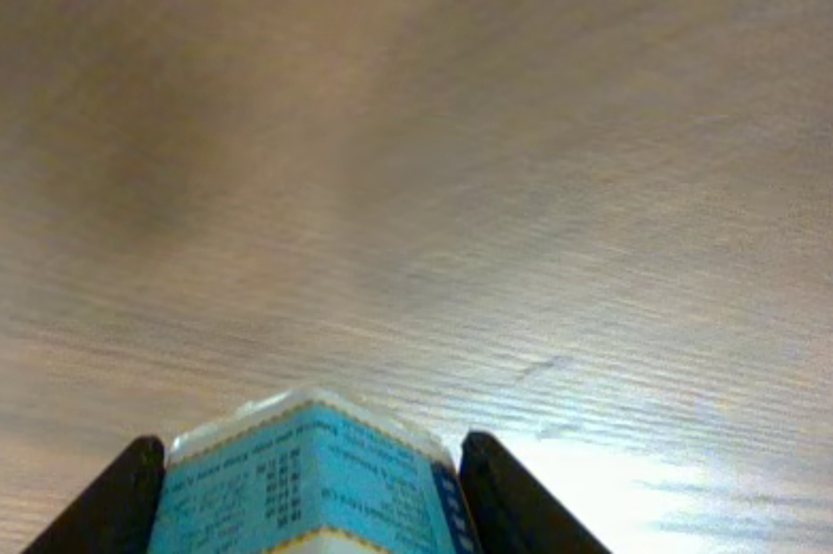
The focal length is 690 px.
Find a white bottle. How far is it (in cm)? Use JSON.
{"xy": [312, 516], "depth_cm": 6.8}
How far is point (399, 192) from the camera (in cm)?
14.2
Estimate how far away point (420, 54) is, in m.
0.136
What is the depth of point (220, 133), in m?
0.132
